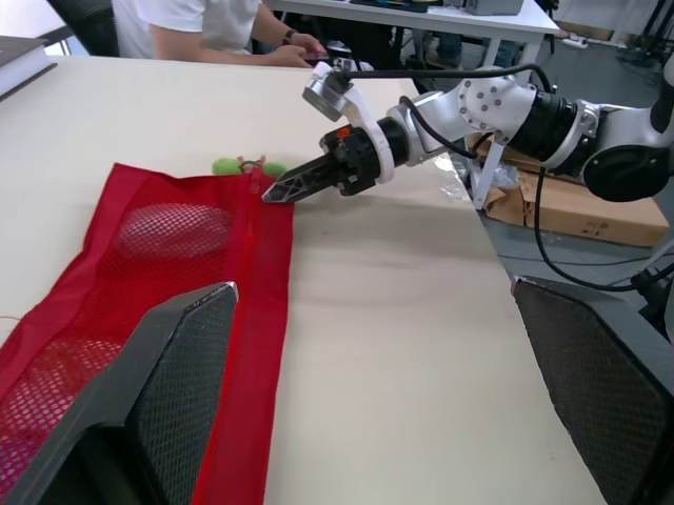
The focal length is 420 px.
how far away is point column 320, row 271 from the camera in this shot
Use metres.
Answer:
Measured from the camera, point column 320, row 271 is 0.330 m away.
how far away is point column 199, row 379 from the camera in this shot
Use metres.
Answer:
Measured from the camera, point column 199, row 379 is 0.077 m away.
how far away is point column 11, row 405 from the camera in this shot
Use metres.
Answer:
Measured from the camera, point column 11, row 405 is 0.219 m away.
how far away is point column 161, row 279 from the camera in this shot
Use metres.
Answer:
Measured from the camera, point column 161, row 279 is 0.295 m away.
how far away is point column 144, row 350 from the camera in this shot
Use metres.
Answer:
Measured from the camera, point column 144, row 350 is 0.066 m away.
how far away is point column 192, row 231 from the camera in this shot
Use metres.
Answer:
Measured from the camera, point column 192, row 231 is 0.327 m away.
